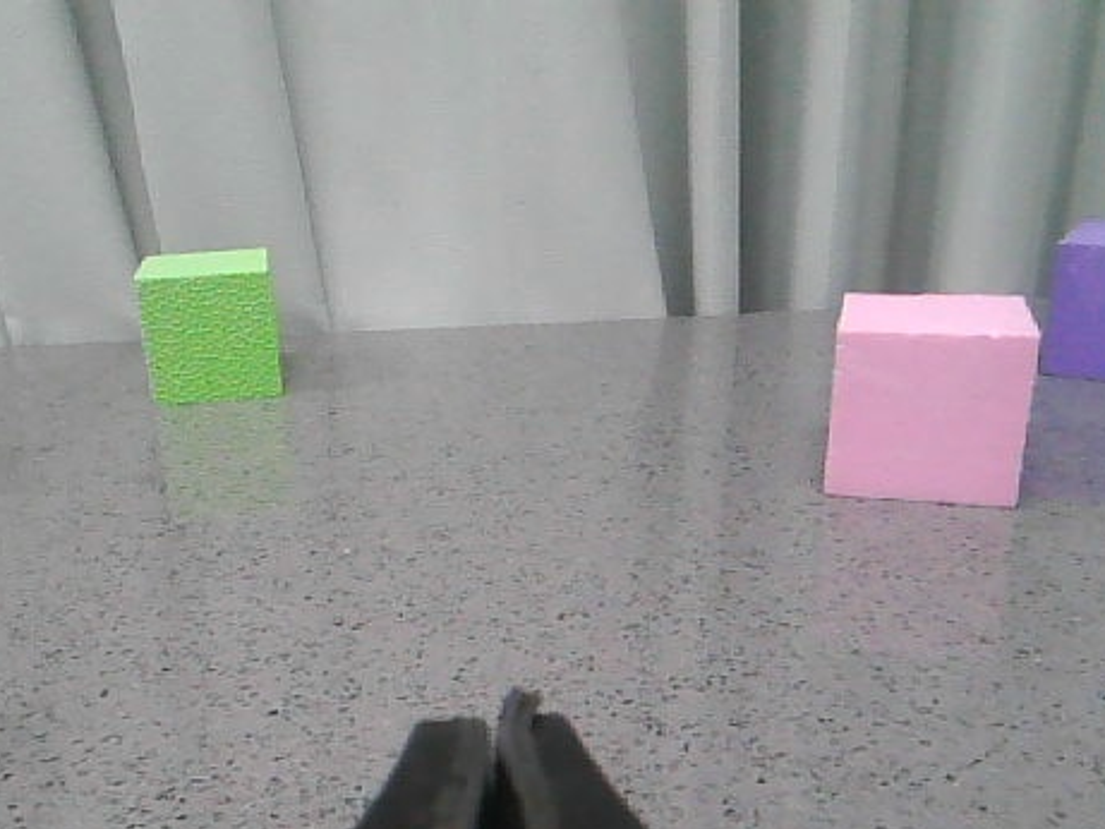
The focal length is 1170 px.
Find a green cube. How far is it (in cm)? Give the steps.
Pixel: (207, 300)
Edges: (141, 331), (277, 320)
Size in the image = sqrt((277 - 141)**2 + (331 - 320)**2) = 136 px
Real size ~ 6.2 cm
Distance from the camera = focal length * real size / size in the image = 1170 * 6.2 / 136 = 53.3 cm
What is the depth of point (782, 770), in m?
0.268
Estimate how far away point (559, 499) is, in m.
0.429
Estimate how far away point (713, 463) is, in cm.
45.6
